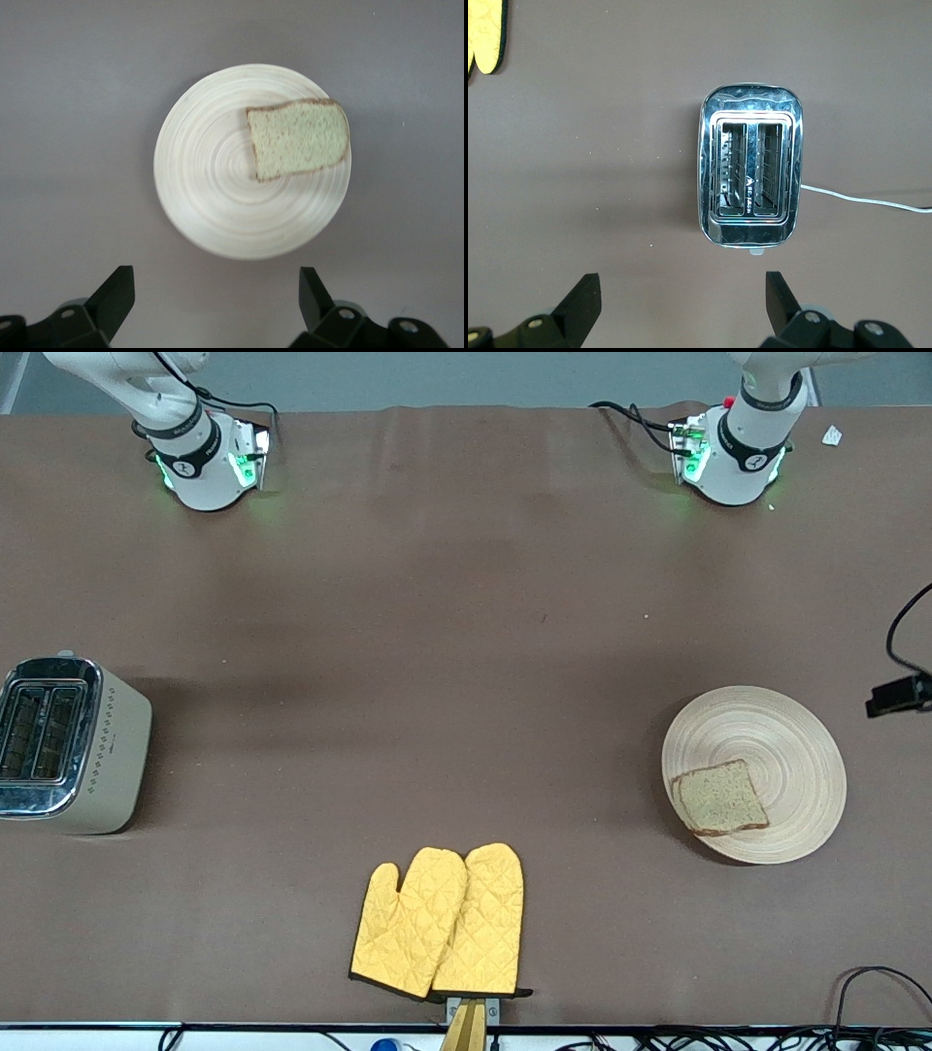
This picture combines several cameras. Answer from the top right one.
How far do the arm's fingertips sit from the toaster at pixel (751, 174) in millimeters? No need to be exact. Tell me briefly.
Answer:
That's about 278 millimetres.
